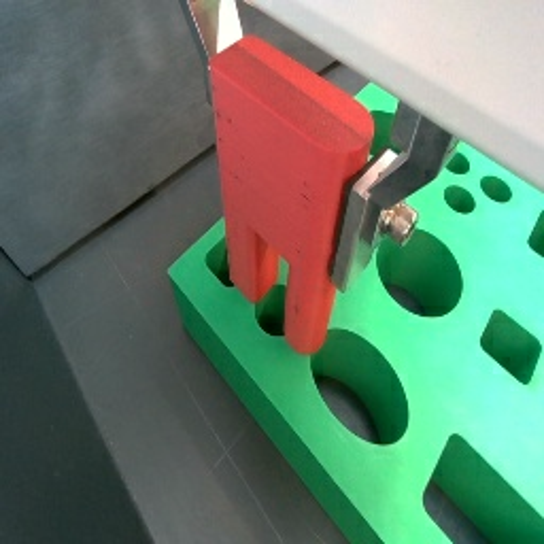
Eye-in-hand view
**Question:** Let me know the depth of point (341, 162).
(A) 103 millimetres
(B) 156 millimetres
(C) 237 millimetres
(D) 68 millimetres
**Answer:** (A)

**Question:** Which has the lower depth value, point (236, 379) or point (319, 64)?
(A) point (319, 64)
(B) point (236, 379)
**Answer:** (B)

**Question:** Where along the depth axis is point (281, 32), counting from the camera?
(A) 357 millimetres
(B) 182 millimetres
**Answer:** (A)

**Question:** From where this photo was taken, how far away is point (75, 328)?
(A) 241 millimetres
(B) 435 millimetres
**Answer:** (A)

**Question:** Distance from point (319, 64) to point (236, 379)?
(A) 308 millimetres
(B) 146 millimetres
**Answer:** (A)

